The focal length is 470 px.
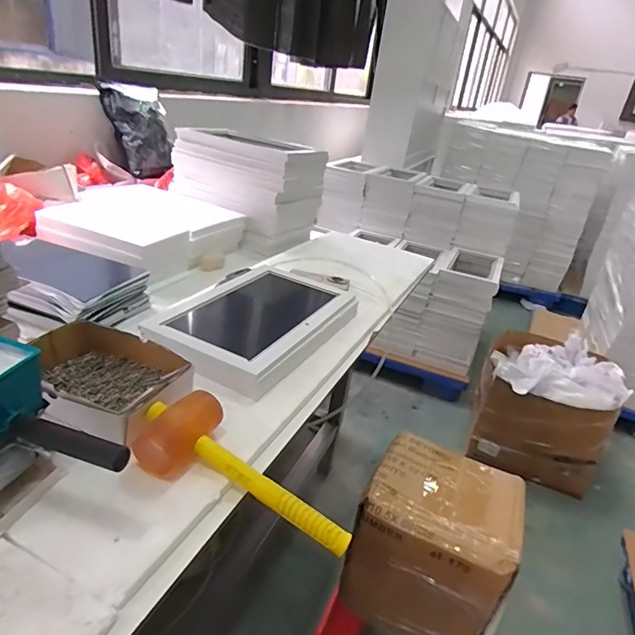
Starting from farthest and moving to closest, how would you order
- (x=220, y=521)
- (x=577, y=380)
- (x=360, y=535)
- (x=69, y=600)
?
(x=577, y=380) → (x=360, y=535) → (x=220, y=521) → (x=69, y=600)

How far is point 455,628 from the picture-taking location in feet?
2.853

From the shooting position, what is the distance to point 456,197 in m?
2.399

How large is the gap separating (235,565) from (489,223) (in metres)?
1.927

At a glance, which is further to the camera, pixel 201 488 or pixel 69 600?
pixel 201 488

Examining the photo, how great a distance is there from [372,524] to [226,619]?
59.9 centimetres

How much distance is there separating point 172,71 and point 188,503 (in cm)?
201.5

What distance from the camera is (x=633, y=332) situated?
2184 mm

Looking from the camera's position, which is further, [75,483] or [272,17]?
[272,17]

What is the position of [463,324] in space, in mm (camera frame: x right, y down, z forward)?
(681, 34, 2191)

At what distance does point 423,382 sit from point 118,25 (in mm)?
1901

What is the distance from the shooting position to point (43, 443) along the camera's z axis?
477mm

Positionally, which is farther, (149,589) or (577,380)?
(577,380)

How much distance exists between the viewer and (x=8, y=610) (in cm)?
44.1

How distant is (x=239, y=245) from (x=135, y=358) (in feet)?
2.315

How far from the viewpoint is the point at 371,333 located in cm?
107.5

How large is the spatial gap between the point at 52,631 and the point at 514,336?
6.756 feet

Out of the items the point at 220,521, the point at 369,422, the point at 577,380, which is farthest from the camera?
the point at 369,422

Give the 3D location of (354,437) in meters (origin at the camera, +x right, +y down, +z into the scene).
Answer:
(0.165, 0.537, 2.099)

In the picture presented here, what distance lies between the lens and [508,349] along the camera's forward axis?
6.887ft

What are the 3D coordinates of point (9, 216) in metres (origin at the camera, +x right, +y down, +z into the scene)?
(-0.766, -0.251, 1.169)

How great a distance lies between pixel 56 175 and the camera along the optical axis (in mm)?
1362

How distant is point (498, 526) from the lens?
864mm
